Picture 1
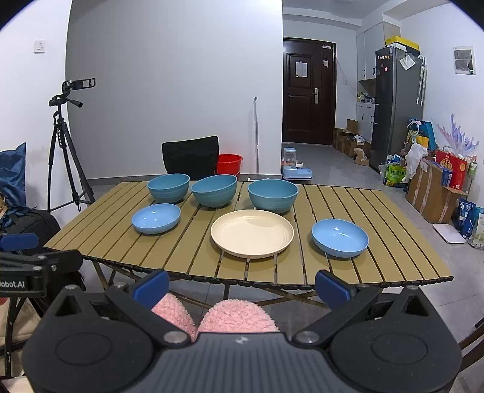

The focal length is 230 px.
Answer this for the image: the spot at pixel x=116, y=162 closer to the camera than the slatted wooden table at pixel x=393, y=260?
no
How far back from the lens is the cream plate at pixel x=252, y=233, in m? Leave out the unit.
0.55
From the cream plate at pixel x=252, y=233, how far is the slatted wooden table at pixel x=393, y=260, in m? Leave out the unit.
0.36
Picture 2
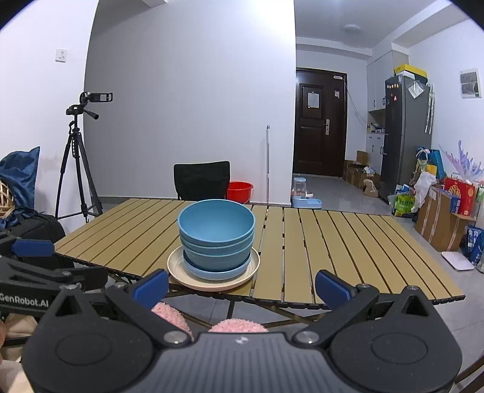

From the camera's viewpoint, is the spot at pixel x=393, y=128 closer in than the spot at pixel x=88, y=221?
no
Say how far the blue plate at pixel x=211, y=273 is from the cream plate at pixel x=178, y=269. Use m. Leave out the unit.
0.09
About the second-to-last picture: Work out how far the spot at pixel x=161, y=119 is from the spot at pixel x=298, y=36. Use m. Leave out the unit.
3.17
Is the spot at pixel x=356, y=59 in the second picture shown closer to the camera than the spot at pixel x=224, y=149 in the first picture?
no
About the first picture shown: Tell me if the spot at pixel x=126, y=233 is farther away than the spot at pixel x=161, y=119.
no
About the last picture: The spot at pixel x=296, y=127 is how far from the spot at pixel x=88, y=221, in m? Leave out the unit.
3.87
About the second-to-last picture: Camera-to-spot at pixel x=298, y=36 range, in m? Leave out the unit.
3.02
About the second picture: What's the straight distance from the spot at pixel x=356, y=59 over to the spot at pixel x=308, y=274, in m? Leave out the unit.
4.66
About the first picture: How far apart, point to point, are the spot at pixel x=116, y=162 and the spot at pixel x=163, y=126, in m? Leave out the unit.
0.77
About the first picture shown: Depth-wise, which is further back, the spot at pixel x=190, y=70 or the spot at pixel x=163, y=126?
spot at pixel x=163, y=126
